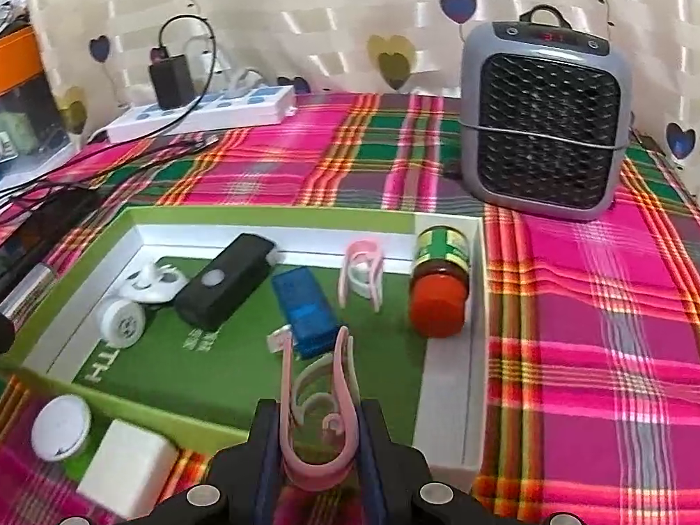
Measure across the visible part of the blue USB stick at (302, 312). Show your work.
Actual size ~ 2.2 cm
Edges: (286, 318), (329, 303)
Size in the image = sqrt((329 - 286)**2 + (318 - 303)**2) = 46 px
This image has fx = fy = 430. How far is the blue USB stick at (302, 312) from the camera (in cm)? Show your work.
Depth = focal length * actual size / size in the image = 430 * 2.2 / 46 = 20.6 cm
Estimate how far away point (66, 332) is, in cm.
23.9
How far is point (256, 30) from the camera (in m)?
0.466
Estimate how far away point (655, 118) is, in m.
0.353
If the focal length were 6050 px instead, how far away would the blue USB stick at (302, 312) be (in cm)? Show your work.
Depth = focal length * actual size / size in the image = 6050 * 2.2 / 46 = 289.3 cm
